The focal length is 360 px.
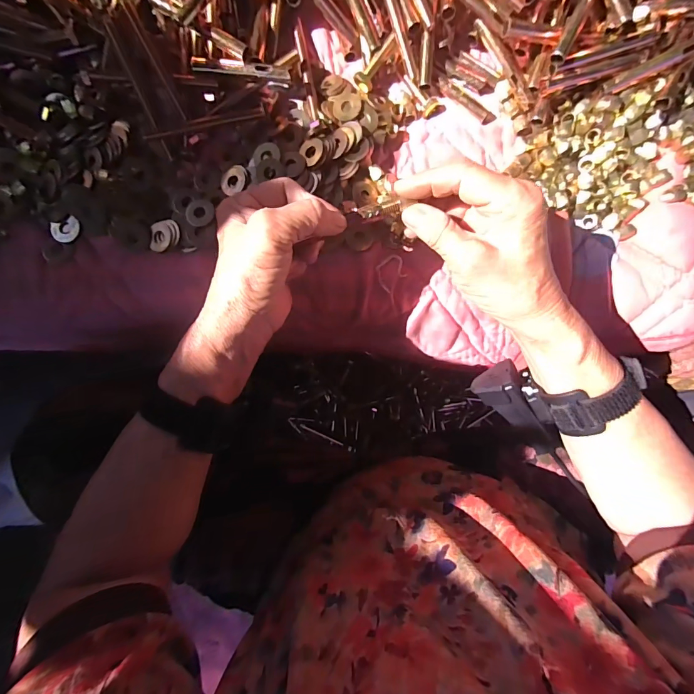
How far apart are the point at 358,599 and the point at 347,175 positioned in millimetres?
334

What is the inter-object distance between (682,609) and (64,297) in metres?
0.481

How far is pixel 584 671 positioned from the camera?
195 millimetres

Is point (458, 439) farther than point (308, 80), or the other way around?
point (458, 439)

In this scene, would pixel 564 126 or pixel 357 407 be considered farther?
pixel 357 407

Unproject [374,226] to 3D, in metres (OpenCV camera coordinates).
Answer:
(0.025, -0.107, 0.323)

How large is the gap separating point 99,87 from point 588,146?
421 mm

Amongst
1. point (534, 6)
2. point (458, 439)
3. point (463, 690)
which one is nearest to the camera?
point (463, 690)

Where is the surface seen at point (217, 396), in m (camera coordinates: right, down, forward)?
(-0.088, 0.034, 0.247)

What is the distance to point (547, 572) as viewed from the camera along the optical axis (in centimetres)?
24.5

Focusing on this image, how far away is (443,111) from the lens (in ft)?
1.078

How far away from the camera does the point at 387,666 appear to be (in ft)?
0.689

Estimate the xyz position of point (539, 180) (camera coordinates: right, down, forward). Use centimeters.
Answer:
(17.0, -14.7, 32.0)

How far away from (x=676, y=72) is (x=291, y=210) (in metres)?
0.341

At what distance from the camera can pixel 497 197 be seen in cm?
21.6

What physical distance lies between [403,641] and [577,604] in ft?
0.352

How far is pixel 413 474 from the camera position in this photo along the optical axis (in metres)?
0.385

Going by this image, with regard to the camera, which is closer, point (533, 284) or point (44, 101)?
point (533, 284)

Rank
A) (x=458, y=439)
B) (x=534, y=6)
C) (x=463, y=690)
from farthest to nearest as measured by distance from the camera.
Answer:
(x=458, y=439)
(x=534, y=6)
(x=463, y=690)

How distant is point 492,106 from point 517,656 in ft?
1.346

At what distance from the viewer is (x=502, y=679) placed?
0.200 m

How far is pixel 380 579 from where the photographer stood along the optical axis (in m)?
0.281

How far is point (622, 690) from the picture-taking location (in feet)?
0.592
